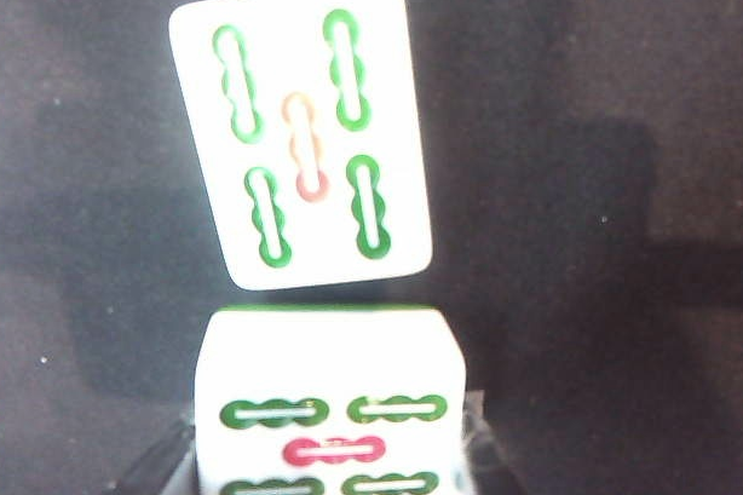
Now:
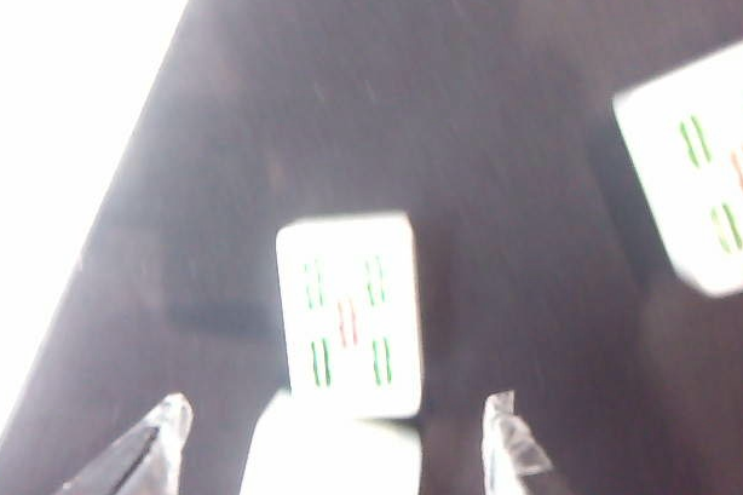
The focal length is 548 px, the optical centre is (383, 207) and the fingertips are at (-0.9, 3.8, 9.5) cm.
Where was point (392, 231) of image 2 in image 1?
out of view
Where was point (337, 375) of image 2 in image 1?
[299, 247]
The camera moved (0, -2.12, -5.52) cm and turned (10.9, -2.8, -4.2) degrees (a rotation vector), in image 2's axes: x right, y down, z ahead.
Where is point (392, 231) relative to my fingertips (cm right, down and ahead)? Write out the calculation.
Same point in image 1: out of view, so can't triangulate
Estimated depth ≈ 14.0 cm
Right of the camera = (x - centre x) · depth / focal length = (392 - 383) · 14.0 / 548 = 0.2 cm
Down from the camera = (y - centre y) · depth / focal length = (231 - 207) · 14.0 / 548 = 0.6 cm
Offset = (right, down, depth) - fingertips = (0.2, 0.6, 14.0) - (-0.9, 3.8, 9.5) = (1.1, -3.2, 4.5) cm
If I closed now, would that point be between the fingertips? no
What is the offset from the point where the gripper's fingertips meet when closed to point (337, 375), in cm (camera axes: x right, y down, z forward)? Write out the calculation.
Same point in image 1: (299, 247)
Lens distortion: small
Corrected for the turn = (299, 247) rotated by (-10.9, 2.8, 4.2) degrees = (317, 348)
Parallax in y = 348 - 375 = -27 px
Pixels from centre = 348 - 207 = 141 px
Depth = (focal length · move down - pixels from centre · move ahead) / parallax = (548 · (-2.12) - 141 · (-5.52)) / (-27) = (-1161.76 - (-778.32)) / (-27) = -383.44 / (-27) = 14.2 cm
Right of the camera = (x - centre x) · depth / focal length = (337 - 383) · 14.2 / 548 = -1.2 cm
Down from the camera = (y - centre y) · depth / focal length = (375 - 207) · 14.2 / 548 = 4.4 cm
Offset = (right, down, depth) - fingertips = (-1.2, 4.4, 14.2) - (-0.9, 3.8, 9.5) = (-0.3, 0.6, 4.7) cm
If I closed now, would that point be between the fingertips? no
